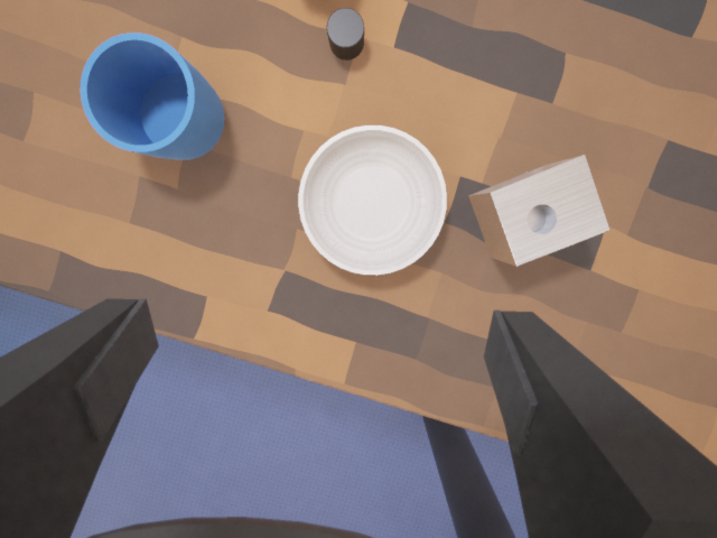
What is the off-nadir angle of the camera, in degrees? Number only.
7

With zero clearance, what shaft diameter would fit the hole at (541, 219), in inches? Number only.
0.7

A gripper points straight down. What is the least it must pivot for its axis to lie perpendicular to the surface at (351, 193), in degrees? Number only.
0

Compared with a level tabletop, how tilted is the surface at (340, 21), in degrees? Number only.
0

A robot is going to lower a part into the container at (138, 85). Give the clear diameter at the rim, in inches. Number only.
2.4

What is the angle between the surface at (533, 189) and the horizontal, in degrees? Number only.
0

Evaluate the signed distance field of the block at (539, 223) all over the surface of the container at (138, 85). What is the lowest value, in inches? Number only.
7.3

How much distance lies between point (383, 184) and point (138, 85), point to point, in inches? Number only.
7.3

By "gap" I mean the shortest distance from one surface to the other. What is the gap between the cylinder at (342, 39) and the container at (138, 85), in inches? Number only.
3.4

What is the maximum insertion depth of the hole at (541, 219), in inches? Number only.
0.7

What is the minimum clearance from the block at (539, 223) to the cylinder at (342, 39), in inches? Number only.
5.1

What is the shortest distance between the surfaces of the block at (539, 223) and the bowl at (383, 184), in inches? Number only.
0.9

